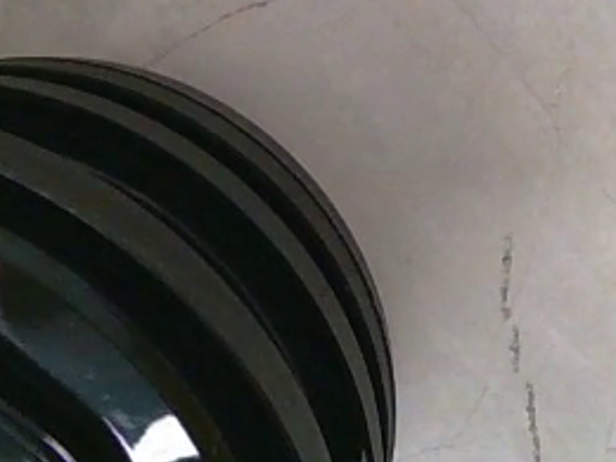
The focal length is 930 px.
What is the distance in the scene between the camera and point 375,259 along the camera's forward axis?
138mm

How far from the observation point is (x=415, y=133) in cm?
13.3

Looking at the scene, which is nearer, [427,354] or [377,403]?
[377,403]

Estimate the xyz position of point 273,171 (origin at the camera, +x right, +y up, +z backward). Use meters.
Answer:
(-0.004, 0.007, -0.112)

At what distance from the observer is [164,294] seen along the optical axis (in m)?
0.079

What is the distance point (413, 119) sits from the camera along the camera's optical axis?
0.133m

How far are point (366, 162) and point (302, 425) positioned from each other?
0.200ft

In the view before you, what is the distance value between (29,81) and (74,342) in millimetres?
29

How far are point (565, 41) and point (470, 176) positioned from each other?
0.074 ft

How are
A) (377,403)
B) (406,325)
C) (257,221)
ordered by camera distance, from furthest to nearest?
(406,325)
(377,403)
(257,221)

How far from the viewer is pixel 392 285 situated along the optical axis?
0.456 ft

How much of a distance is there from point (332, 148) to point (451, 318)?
0.100ft

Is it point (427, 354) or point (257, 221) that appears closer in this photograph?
point (257, 221)

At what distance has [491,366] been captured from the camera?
0.139 meters

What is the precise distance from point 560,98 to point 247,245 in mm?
57

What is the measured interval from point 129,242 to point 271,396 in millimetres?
18

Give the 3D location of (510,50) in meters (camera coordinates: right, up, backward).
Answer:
(0.028, 0.025, -0.128)

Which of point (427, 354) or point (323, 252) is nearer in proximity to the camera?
point (323, 252)

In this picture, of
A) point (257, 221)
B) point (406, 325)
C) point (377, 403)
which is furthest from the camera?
point (406, 325)

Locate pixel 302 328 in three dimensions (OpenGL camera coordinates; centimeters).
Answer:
(-0.1, -1.0, -9.6)

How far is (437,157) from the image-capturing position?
13.4 cm

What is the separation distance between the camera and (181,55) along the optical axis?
0.137 metres

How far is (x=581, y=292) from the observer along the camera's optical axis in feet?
0.440
